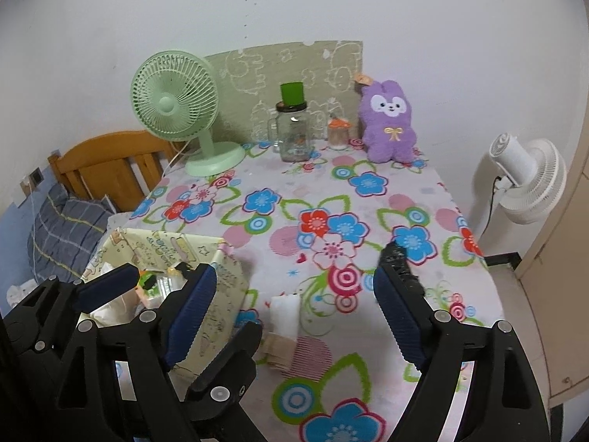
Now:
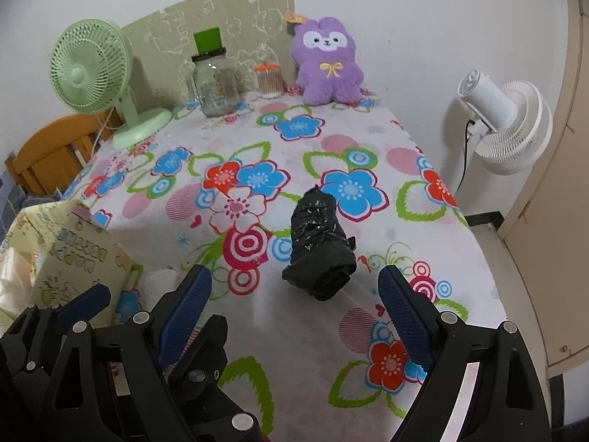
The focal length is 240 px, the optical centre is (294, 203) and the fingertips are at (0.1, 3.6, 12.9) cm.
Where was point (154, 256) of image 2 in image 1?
[268, 283]
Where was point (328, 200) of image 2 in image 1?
[403, 251]
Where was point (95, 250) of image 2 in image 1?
[232, 279]
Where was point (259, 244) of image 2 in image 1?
[355, 278]
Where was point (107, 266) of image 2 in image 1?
[236, 290]
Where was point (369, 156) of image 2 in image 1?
[424, 215]
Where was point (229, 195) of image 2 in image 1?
[325, 239]
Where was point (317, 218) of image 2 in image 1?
[397, 263]
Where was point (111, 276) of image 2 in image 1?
[236, 298]
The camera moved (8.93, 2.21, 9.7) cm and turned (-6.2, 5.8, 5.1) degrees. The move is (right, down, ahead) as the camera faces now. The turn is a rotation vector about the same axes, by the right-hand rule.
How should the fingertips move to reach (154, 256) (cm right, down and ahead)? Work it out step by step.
Match in image 1: (268, 283)
Lens distortion: too large to triangulate
Depth ≈ 22.0 cm
Right of the camera ≈ -14.8 cm
Down from the camera ≈ 5.6 cm
Offset = (right, down, depth) - fingertips = (-14.8, 5.6, 22.0) - (0.1, 3.6, 12.9) = (-14.9, 2.0, 9.1) cm
Between the fingers? no
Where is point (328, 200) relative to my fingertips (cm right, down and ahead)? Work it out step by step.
Match in image 1: (403, 251)
Lens distortion: too large to triangulate
Depth ≈ 21.3 cm
Right of the camera = (x - centre x) * depth / focal length = (328 - 294) * 21.3 / 240 = 3.0 cm
Down from the camera = (y - centre y) * depth / focal length = (200 - 203) * 21.3 / 240 = -0.3 cm
Offset = (right, down, depth) - fingertips = (3.0, -0.3, 21.3) - (0.1, 3.6, 12.9) = (2.9, -3.9, 8.4) cm
Between the fingers? no
